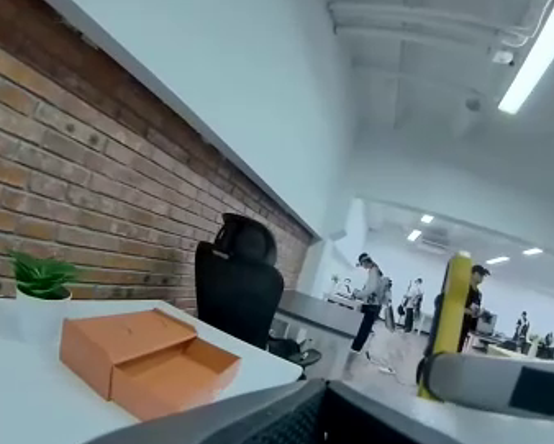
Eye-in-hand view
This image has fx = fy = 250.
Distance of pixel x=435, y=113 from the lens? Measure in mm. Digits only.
2582
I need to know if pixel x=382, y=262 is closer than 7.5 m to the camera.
yep
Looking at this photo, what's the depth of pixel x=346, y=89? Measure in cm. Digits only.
227.9
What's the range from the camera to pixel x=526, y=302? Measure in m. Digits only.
2.937
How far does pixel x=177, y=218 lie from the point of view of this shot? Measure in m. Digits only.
1.091
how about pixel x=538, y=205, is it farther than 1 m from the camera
yep
